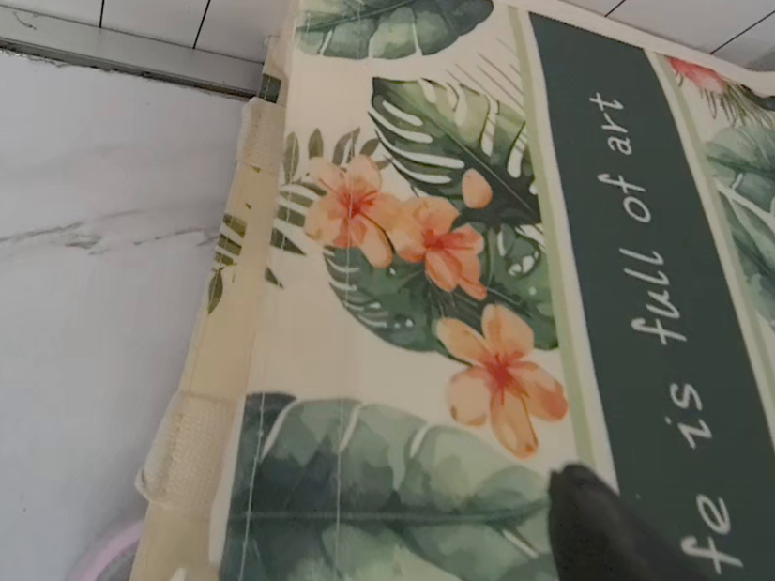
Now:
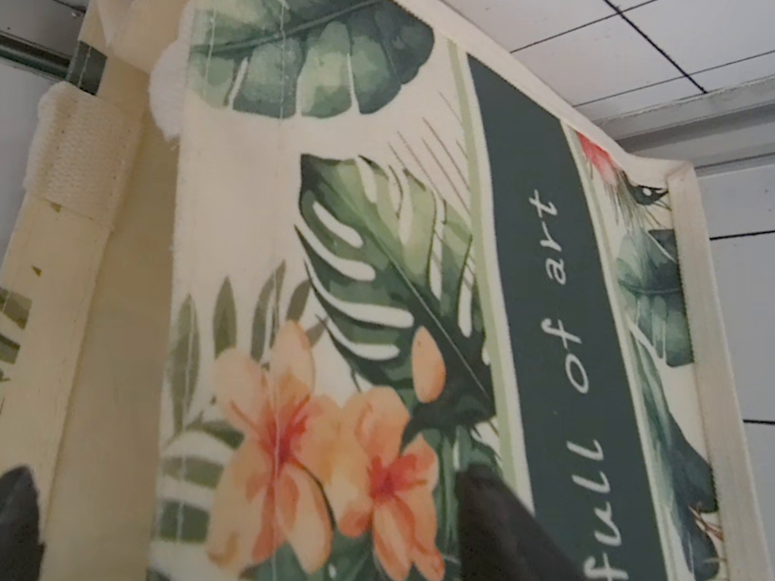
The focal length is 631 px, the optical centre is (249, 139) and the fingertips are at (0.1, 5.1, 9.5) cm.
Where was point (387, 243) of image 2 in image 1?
[443, 124]
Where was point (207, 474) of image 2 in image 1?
[303, 201]
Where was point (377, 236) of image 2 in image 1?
[435, 120]
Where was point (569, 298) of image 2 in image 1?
[635, 163]
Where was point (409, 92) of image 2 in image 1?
[466, 40]
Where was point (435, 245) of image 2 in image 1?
[488, 126]
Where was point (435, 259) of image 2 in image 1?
[488, 134]
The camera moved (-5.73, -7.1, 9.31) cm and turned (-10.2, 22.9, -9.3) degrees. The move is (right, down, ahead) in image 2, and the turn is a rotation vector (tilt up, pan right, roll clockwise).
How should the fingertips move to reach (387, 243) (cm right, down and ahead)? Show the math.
Match in image 1: (443, 124)
Lens distortion: small
With the camera's turn undone = (443, 124) rotated by (10.2, -22.9, 9.3) degrees = (195, 23)
Disparity in y = 23 - 243 = -220 px
Pixels from centre = 23 - 139 = -116 px
Depth = (focal length * move down - pixels from centre * move ahead) / disparity = (631 * (-7.1) - (-116) * 9.31) / (-220) = (-4480.1 - (-1079.96)) / (-220) = -3400.14 / (-220) = 15.5 cm
Right of the camera: about 3.4 cm
Down from the camera: about 2.4 cm
Offset = (right, down, depth) - fingertips = (3.4, 2.4, 15.5) - (0.1, 5.1, 9.5) = (3.3, -2.7, 6.0) cm
Between the fingers? no
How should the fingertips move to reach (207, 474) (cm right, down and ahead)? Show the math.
Match in image 1: (303, 201)
Lens distortion: small
With the camera's turn undone = (303, 201) rotated by (10.2, -22.9, 9.3) degrees = (42, 74)
Disparity in y = 74 - 474 = -400 px
Pixels from centre = 74 - 139 = -65 px
Depth = (focal length * move down - pixels from centre * move ahead) / disparity = (631 * (-7.1) - (-65) * 9.31) / (-400) = (-4480.1 - (-605.15)) / (-400) = -3874.95 / (-400) = 9.7 cm
Right of the camera: about -0.7 cm
Down from the camera: about 4.8 cm
Offset = (right, down, depth) - fingertips = (-0.7, 4.8, 9.7) - (0.1, 5.1, 9.5) = (-0.8, -0.3, 0.2) cm
Between the fingers? yes
